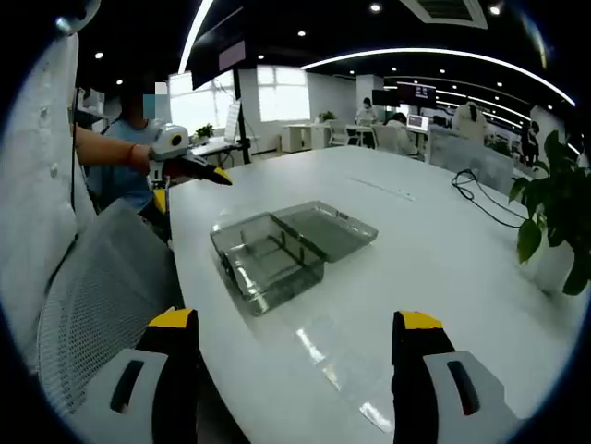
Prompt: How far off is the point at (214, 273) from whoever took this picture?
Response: Roughly 287 millimeters.

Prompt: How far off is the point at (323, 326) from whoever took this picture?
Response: Roughly 204 millimeters.

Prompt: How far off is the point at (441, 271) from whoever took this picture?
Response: Roughly 247 millimeters.

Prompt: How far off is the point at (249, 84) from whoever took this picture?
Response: Roughly 4025 millimeters.

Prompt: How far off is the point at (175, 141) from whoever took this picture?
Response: Roughly 291 millimeters.

